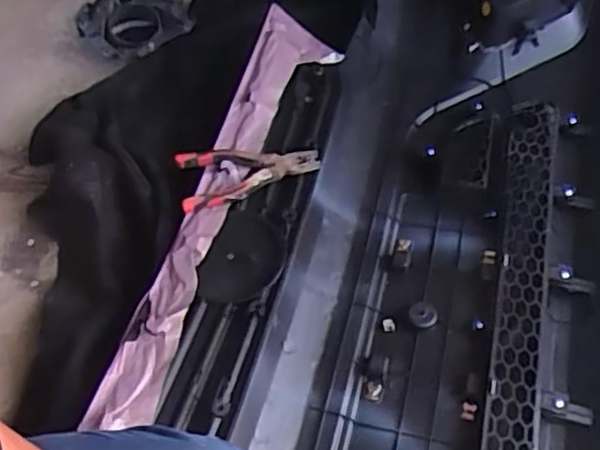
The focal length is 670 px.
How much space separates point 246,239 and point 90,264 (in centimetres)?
21.3

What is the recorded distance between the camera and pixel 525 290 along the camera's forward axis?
0.83 m

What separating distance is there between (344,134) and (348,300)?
0.26 m

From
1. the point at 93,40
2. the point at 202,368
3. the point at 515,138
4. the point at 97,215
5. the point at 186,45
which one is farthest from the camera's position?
the point at 93,40

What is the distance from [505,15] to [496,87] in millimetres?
114

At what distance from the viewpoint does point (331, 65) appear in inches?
42.08

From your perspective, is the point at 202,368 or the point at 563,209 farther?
the point at 563,209

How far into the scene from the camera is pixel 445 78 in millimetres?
1097

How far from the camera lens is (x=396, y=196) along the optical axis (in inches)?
38.84

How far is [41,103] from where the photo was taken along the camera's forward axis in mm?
1311

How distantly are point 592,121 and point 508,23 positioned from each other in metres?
0.21

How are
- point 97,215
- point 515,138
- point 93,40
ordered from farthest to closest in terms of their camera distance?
point 93,40 > point 515,138 > point 97,215

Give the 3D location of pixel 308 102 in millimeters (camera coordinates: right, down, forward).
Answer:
(13, -186, 1032)

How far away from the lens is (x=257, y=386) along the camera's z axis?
73.8cm

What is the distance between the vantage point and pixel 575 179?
3.137 feet

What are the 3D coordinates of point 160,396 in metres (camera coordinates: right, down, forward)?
(-0.159, 0.196, 0.751)

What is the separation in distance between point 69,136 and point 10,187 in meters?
0.14

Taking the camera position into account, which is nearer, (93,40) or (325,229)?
(325,229)

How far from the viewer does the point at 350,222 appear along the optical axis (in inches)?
37.50

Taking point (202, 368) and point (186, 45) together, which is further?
point (186, 45)

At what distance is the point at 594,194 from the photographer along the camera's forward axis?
0.94 m

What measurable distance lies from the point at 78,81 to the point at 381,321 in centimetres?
79.0

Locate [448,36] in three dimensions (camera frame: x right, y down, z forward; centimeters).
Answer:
(24.4, -31.0, 112.5)
